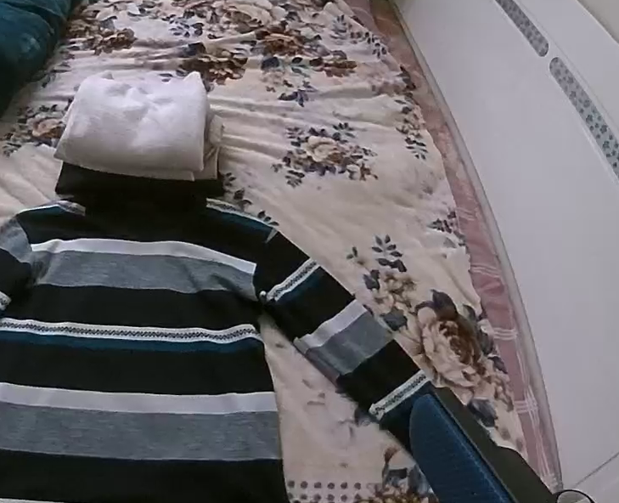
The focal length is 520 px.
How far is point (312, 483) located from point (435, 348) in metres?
0.324

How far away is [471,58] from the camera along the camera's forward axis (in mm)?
1267

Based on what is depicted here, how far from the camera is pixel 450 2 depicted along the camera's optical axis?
1.370 meters

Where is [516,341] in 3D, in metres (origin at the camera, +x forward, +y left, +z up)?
(0.924, -0.397, -0.165)

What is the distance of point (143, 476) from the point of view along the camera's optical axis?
0.613 m

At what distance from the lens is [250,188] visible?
3.263ft

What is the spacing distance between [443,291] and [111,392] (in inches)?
23.77

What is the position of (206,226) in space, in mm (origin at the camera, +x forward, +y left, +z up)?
(889, 177, 43)

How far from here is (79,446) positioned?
612mm

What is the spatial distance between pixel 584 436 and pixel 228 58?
112.3 cm

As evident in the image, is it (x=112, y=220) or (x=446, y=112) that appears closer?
(x=112, y=220)

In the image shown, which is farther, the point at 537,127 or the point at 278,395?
the point at 537,127

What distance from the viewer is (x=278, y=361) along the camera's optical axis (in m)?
0.786

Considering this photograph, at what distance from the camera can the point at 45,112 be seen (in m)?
1.007

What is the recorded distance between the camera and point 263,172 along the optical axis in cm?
102.5

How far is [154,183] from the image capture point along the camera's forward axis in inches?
35.72

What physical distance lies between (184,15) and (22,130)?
590mm

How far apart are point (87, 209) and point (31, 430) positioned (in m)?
0.416

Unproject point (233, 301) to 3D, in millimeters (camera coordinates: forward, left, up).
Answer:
(808, 118, -78)

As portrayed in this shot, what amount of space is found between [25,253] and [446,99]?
111.5cm

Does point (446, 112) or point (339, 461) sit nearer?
point (339, 461)
